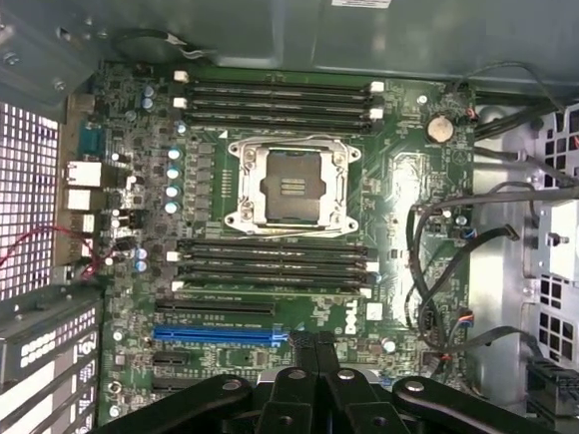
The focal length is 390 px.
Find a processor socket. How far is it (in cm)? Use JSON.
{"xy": [292, 179], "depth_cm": 30.8}
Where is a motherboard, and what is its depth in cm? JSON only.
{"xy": [262, 189], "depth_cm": 30.7}
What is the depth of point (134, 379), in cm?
30.5
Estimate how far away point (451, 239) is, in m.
0.312
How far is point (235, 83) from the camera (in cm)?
30.8
